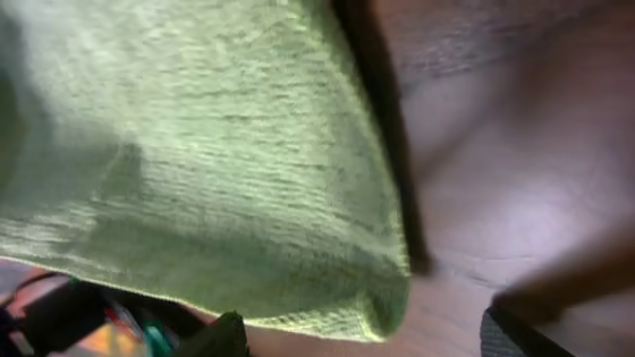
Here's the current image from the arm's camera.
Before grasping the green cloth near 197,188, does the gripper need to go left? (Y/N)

Y

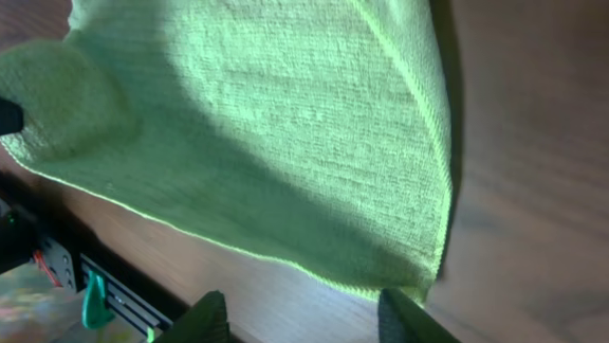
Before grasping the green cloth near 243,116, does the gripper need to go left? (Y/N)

Y

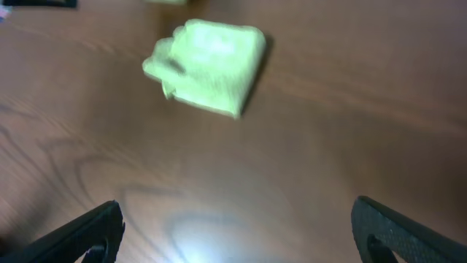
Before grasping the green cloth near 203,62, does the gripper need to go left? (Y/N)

Y

